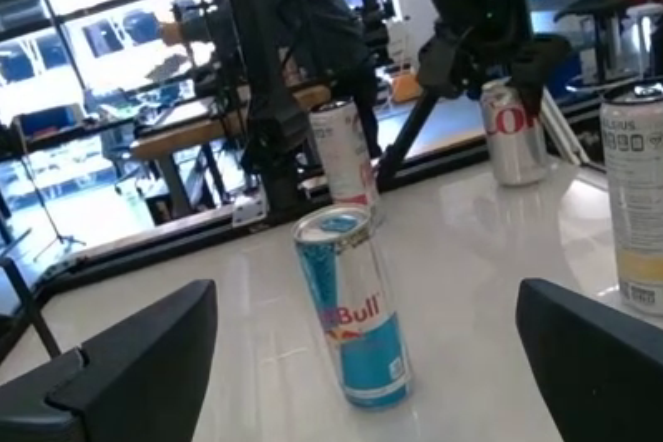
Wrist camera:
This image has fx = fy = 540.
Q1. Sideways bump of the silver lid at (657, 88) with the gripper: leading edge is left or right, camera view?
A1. right

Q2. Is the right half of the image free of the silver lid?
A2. no

